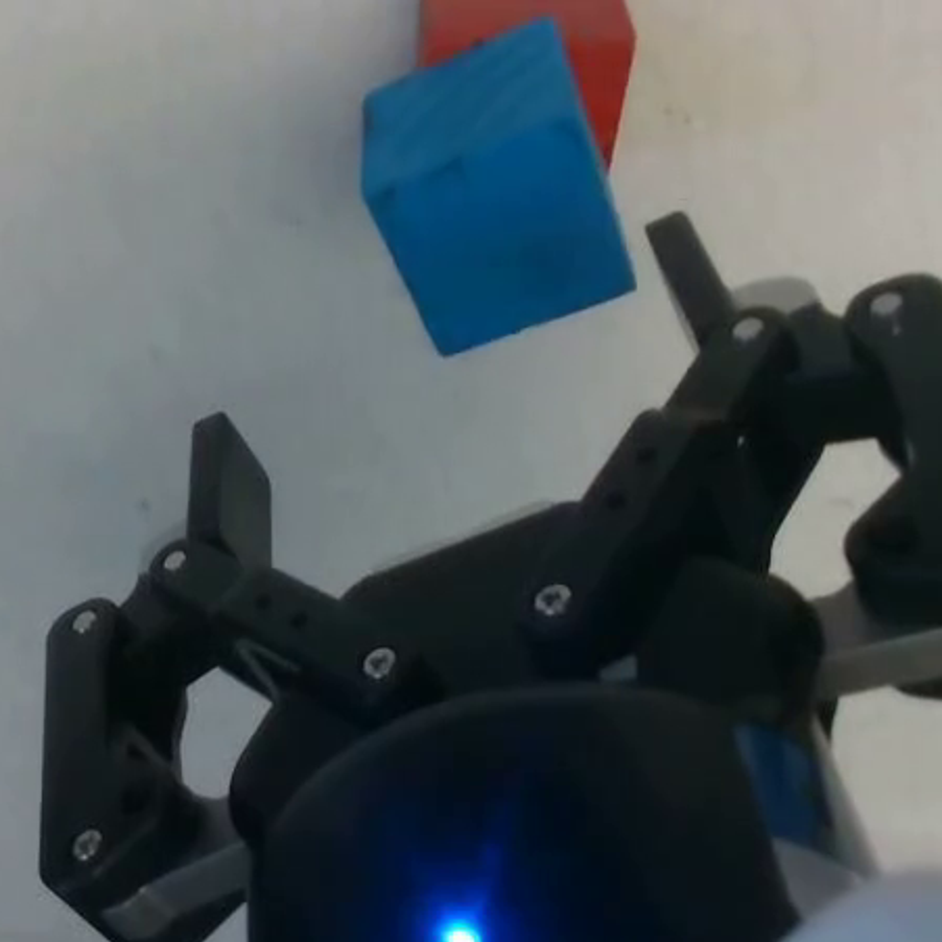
Q: So how far away from us is the blue cube at (500, 182) in this picture? (Unit: mm)
A: about 272 millimetres
Q: How much is the width of the blue cube at (500, 182)? (Unit: mm)
A: about 48 millimetres
Q: What's the 3D distance the red cube at (596, 61) to the blue cube at (500, 182)? (Unit: mm)
A: about 59 millimetres
